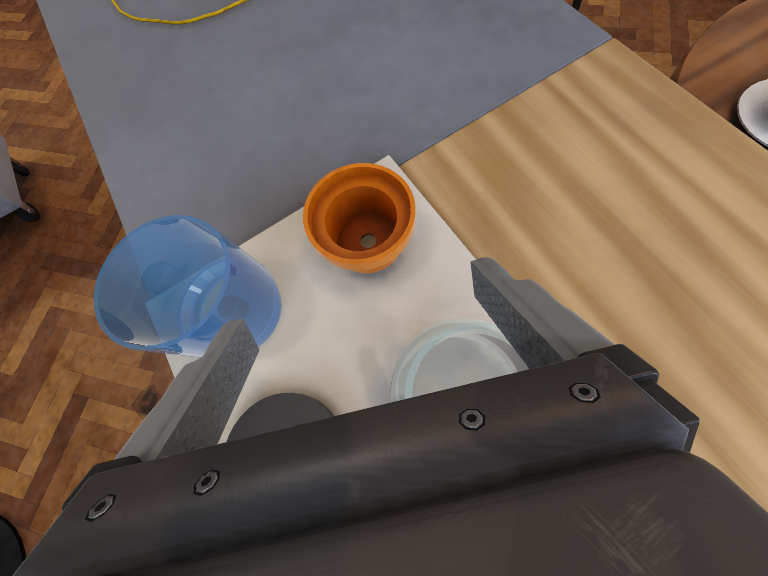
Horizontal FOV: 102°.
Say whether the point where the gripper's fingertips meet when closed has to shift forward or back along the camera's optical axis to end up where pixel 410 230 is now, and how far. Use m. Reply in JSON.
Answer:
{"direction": "forward", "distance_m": 0.094}

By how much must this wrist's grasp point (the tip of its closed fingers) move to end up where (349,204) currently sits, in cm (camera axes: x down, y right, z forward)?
(-8.9, -2.2, 14.5)

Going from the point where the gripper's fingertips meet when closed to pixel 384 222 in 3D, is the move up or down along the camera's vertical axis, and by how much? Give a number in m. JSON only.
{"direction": "up", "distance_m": 0.075}

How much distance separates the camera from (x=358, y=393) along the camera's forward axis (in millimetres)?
271

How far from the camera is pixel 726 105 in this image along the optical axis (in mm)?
465

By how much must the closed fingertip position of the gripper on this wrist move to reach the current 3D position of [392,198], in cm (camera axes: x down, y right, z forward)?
(-8.7, 1.9, 11.7)

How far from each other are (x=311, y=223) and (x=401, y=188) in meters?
0.083

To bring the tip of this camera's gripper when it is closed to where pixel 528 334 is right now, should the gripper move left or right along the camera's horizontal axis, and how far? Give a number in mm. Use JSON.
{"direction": "right", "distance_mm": 57}

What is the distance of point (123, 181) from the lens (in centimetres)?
38.2

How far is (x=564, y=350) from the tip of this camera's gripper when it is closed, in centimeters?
9.1

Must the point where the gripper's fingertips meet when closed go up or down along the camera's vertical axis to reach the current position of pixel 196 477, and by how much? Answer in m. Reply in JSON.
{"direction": "down", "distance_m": 0.027}

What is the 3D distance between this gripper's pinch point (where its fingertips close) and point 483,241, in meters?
0.205

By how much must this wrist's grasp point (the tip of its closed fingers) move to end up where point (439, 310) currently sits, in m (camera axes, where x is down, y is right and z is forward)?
(0.012, 0.062, 0.134)

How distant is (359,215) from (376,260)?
0.311 ft

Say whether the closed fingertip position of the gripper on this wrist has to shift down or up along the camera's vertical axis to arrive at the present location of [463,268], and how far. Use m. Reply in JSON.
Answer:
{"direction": "up", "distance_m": 0.028}

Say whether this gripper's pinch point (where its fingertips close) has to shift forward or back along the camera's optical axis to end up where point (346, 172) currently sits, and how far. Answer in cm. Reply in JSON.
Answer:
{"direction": "forward", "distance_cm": 12.1}

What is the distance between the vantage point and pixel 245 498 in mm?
53

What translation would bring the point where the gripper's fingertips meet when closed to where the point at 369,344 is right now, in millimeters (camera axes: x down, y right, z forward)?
(42, -2, 130)

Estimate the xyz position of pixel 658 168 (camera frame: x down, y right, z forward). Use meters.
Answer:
(-0.123, 0.283, 0.320)

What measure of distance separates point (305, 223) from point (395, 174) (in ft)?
0.283
